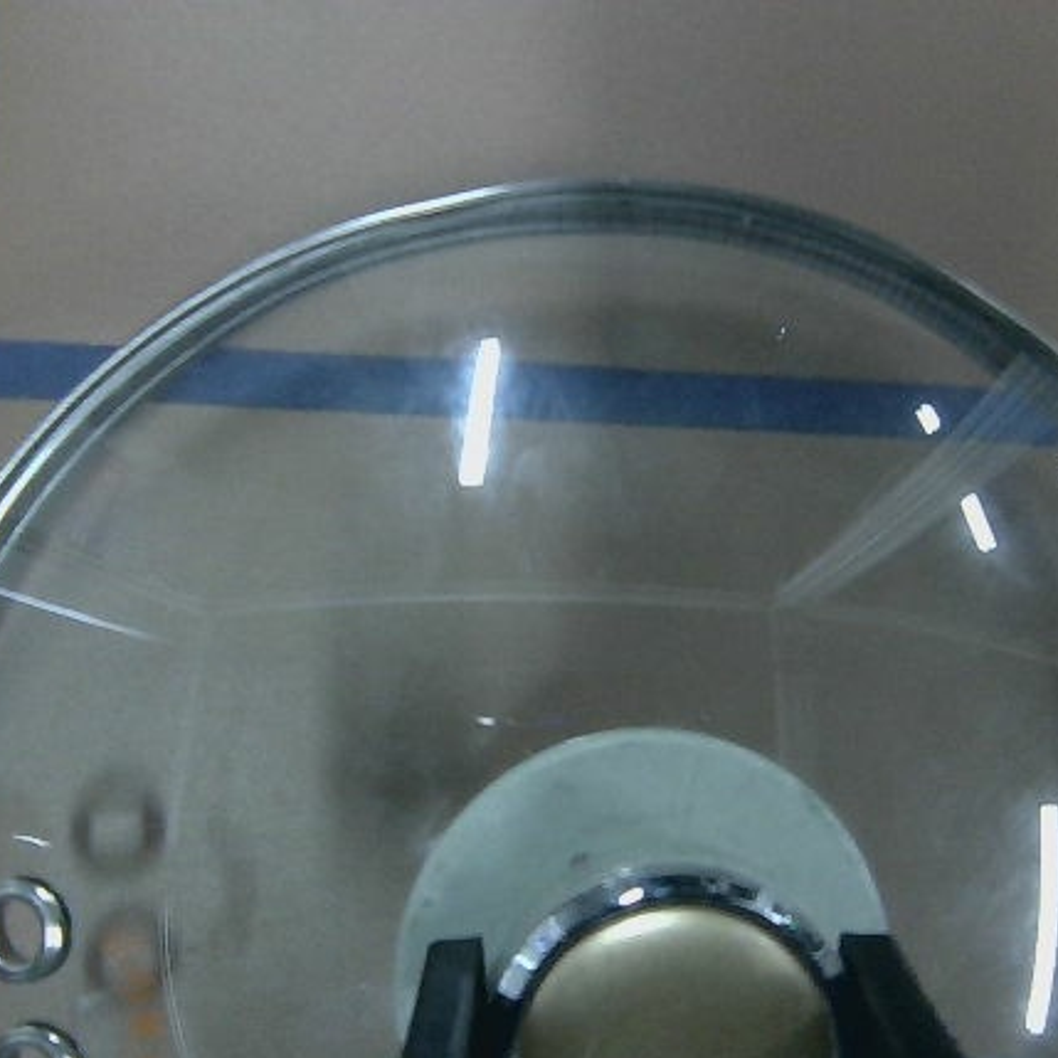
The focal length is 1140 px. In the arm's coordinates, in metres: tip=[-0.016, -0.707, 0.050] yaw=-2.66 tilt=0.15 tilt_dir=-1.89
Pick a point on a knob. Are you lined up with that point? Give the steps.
Knob: pixel (674, 1022)
Where the gripper would land: (657, 1005)
Gap right in the image ≈ -0.003 m
Gap up in the image ≈ 0.006 m
Image right, in the arm's axes = (cos(yaw), sin(yaw)) = (cos(-2.66), sin(-2.66)) = (-0.886, -0.463)
Image up, in the arm's axes = (-sin(yaw), cos(yaw)) = (0.463, -0.886)
Move = gap right × image right + gap up × image up = -0.003 × (-0.886, -0.463) + 0.006 × (0.463, -0.886) = (0.005, -0.004) m
New position = tip + move = (-0.016, -0.707) + (0.005, -0.004) = (-0.011, -0.711) m
Distance to move = √(0.005² + (-0.004)²) = 0.006 m
Lined up (within 0.02 m)? 0.006 < 0.02, so yes
